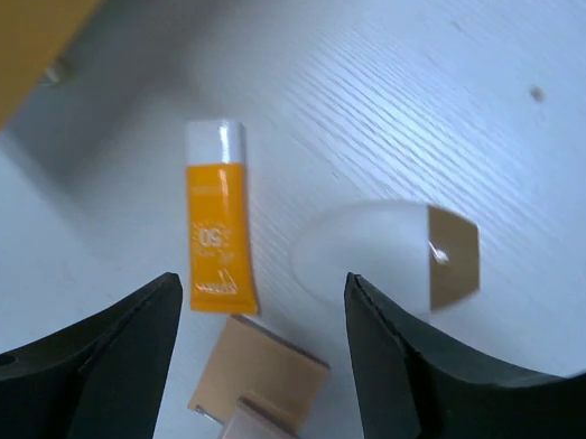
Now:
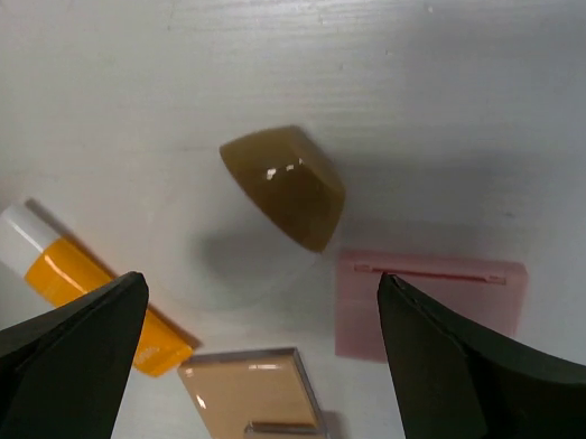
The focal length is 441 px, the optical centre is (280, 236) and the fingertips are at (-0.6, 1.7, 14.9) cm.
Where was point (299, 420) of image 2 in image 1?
[287, 420]
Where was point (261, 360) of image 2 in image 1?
[300, 354]
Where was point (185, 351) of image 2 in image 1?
[250, 307]
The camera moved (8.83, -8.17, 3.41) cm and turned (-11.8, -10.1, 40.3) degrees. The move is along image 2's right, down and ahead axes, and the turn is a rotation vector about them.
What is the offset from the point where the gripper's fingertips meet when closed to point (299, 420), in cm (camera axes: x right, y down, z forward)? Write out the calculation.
Match in image 1: (287, 420)
Lens distortion: small
Corrected for the turn = (287, 420) rotated by (11.8, 10.1, -40.3) degrees = (444, 260)
Disparity in y = 260 - 420 = -160 px
Pixels from centre = 260 - 236 = 24 px
Depth = (focal length × move down - pixels from centre × move ahead) / disparity = (441 × (-8.17) - 24 × 3.41) / (-160) = (-3602.97 - 81.84) / (-160) = -3684.81 / (-160) = 23.0 cm
Right of the camera = (x - centre x) × depth / focal length = (299 - 280) × 23.0 / 441 = 1.0 cm
Down from the camera = (y - centre y) × depth / focal length = (420 - 236) × 23.0 / 441 = 9.6 cm
Offset = (right, down, depth) - fingertips = (1.0, 9.6, 23.0) - (-0.6, 1.7, 14.9) = (1.6, 7.9, 8.1) cm
Is that point where the fingertips would close? no
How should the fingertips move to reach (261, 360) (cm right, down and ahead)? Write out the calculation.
Match in image 1: (300, 354)
Lens distortion: small
Corrected for the turn = (300, 354) rotated by (11.8, 10.1, -40.3) degrees = (414, 202)
Disparity in y = 202 - 360 = -158 px
Pixels from centre = 202 - 236 = -34 px
Depth = (focal length × move down - pixels from centre × move ahead) / disparity = (441 × (-8.17) - (-34) × 3.41) / (-158) = (-3602.97 - (-115.94)) / (-158) = -3487.03 / (-158) = 22.1 cm
Right of the camera = (x - centre x) × depth / focal length = (261 - 280) × 22.1 / 441 = -1.0 cm
Down from the camera = (y - centre y) × depth / focal length = (360 - 236) × 22.1 / 441 = 6.2 cm
Offset = (right, down, depth) - fingertips = (-1.0, 6.2, 22.1) - (-0.6, 1.7, 14.9) = (-0.4, 4.5, 7.2) cm
Is that point where the fingertips would close? no
